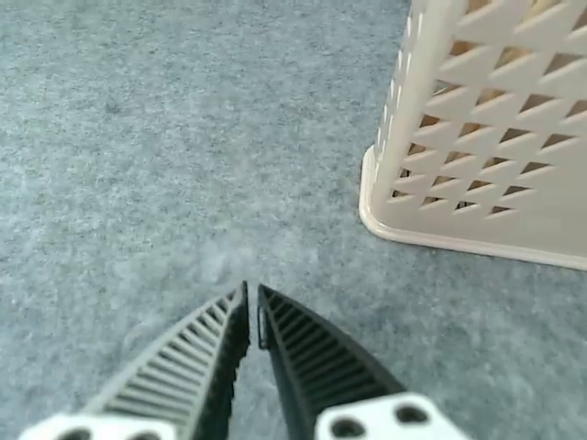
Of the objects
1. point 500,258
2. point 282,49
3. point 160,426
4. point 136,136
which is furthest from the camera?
point 282,49

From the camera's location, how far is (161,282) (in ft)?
0.668

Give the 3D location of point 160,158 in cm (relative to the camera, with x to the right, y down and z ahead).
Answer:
(-7.8, -3.8, 24.8)

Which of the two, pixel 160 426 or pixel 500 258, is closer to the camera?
pixel 160 426

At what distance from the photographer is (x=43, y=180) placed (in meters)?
0.237

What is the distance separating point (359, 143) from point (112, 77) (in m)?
0.177

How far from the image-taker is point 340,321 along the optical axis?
0.196 metres

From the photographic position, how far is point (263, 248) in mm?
216

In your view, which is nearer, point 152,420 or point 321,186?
point 152,420

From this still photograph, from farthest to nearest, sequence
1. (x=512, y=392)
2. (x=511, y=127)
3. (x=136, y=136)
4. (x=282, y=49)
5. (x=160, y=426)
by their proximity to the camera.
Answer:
(x=282, y=49)
(x=136, y=136)
(x=512, y=392)
(x=511, y=127)
(x=160, y=426)

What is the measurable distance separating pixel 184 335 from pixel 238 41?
0.894 ft

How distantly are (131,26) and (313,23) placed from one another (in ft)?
0.467

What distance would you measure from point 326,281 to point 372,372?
120mm

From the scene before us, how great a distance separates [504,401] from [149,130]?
0.788 ft

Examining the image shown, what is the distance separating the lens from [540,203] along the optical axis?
0.610 feet

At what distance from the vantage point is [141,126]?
0.262 m

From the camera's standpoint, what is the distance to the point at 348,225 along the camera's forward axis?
0.226 m

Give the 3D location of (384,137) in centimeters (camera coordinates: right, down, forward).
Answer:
(4.4, -4.0, 19.5)

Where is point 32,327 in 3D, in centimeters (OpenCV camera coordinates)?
(-11.8, 4.9, 19.0)

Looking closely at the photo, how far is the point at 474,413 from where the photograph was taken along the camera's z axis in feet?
0.578

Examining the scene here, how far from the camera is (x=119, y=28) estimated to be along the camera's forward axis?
0.320m

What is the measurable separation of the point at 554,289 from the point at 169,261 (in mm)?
195

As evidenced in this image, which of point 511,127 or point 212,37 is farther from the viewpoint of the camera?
point 212,37
